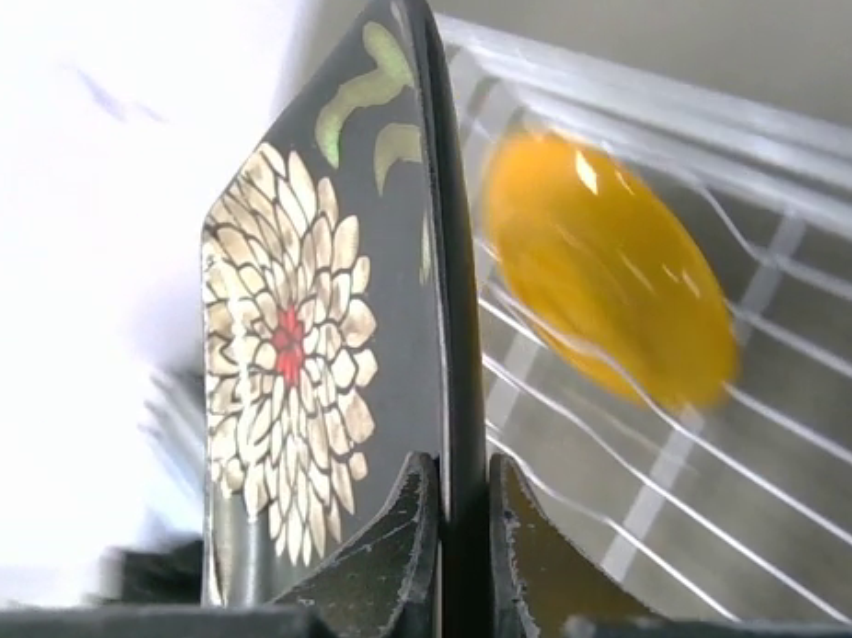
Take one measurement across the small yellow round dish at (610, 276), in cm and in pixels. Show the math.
Physical size ≈ 14.4 cm
Edge pixels: (510, 138), (701, 406)
Size in the image = √((701 − 510)² + (406 − 138)²) = 329 px
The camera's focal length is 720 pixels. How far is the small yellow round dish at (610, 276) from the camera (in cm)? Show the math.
Depth = focal length × physical size / size in the image = 720 × 14.4 / 329 = 31.5 cm
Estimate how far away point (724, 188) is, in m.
0.36
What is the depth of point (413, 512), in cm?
10.7
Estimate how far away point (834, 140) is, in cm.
32.4
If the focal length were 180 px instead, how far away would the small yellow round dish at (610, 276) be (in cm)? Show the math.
Depth = focal length × physical size / size in the image = 180 × 14.4 / 329 = 7.9 cm
